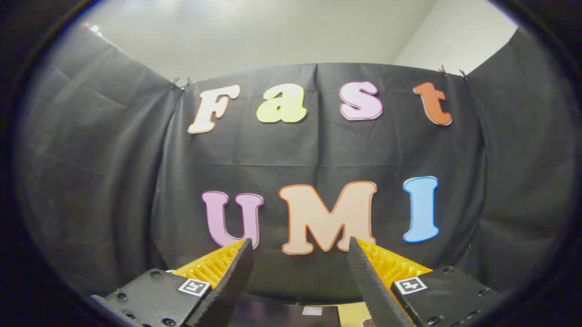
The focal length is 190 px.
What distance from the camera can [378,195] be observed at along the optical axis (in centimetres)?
69.6

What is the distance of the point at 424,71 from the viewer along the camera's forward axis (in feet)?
2.659

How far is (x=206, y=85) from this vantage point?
1.083 metres

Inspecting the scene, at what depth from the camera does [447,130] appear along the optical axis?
69.3 cm

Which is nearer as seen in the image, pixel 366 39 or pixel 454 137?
pixel 454 137

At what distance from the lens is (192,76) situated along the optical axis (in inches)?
52.79

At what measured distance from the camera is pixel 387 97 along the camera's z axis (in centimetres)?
81.2

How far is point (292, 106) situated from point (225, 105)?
393mm

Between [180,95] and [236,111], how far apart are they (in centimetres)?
53.3

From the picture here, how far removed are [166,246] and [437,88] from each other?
6.003ft

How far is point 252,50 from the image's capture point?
1.906 m

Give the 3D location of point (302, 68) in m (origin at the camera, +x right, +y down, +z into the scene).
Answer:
(0.060, -0.651, 0.996)

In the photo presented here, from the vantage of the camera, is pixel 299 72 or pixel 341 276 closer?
pixel 341 276

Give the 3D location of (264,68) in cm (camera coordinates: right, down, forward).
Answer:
(-17.8, -69.5, 106.0)

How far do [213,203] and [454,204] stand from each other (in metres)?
1.126

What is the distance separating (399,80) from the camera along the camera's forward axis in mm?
827

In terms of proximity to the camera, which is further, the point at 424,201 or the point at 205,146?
the point at 205,146
